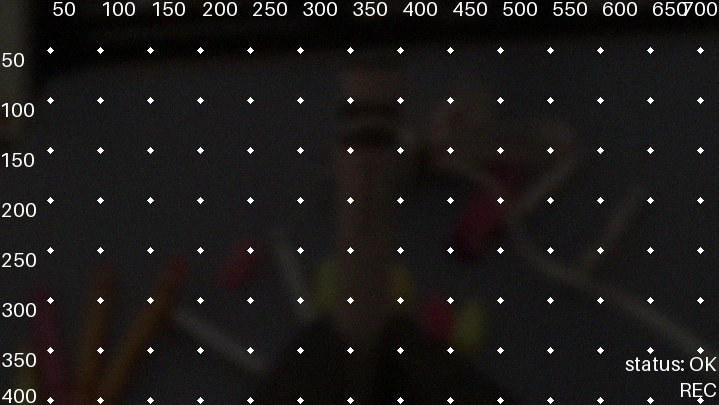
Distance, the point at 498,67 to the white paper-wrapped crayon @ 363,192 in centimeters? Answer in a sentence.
Going straight from the point at 498,67 to the white paper-wrapped crayon @ 363,192 covers 40.3 cm.

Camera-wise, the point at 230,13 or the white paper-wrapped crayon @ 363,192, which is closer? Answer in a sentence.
In this photo, of the point at 230,13 and the white paper-wrapped crayon @ 363,192, the one closer to the camera is the white paper-wrapped crayon @ 363,192.

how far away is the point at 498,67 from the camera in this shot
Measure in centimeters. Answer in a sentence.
From where the picture was taken, the point at 498,67 is about 47.6 cm away.

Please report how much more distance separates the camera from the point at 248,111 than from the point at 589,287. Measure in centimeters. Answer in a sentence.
Along the optical axis, the point at 248,111 is offset behind the point at 589,287 by 15.1 cm.

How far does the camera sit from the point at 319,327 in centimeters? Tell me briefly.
The point at 319,327 sits 10.1 cm from the camera.

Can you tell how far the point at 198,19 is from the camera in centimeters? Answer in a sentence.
From the lens, the point at 198,19 is about 53.4 cm away.

